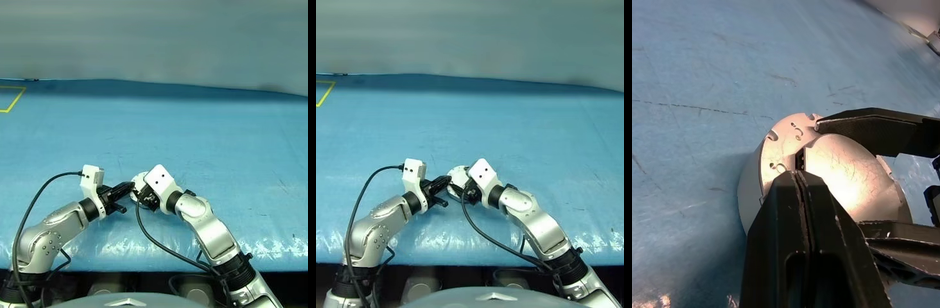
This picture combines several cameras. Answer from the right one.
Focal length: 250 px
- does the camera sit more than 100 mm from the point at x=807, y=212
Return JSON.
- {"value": false}
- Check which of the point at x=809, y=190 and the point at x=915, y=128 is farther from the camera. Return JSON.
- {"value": "point at x=915, y=128"}
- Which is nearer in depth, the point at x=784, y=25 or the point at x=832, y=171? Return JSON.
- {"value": "point at x=832, y=171"}
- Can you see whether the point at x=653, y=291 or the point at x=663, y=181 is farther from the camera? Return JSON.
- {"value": "point at x=663, y=181"}
